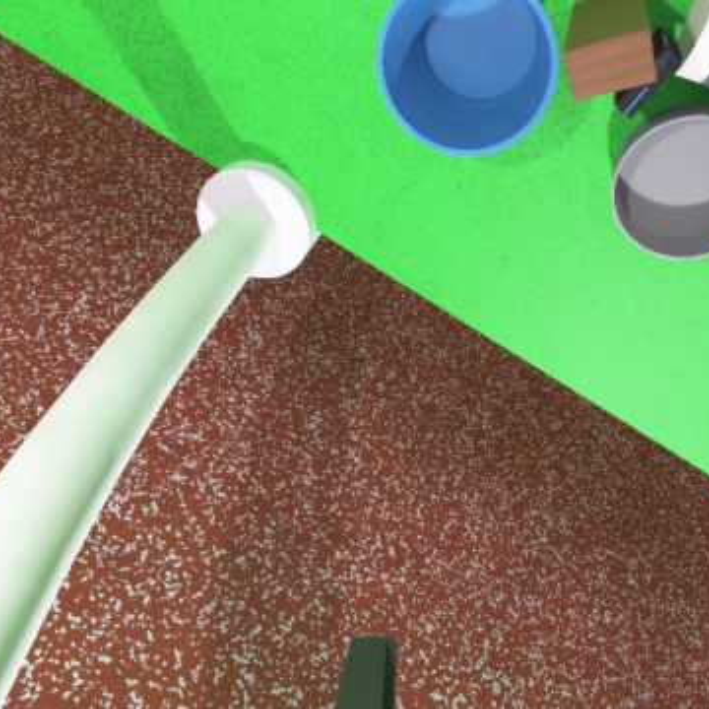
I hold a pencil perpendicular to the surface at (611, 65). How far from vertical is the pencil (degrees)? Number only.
0

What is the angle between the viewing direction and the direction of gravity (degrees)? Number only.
39

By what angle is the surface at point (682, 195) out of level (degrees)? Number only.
0

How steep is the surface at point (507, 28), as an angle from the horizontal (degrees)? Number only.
0

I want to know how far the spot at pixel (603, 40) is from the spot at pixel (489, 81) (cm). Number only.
14.6

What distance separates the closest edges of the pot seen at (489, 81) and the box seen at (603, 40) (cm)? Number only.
0.8

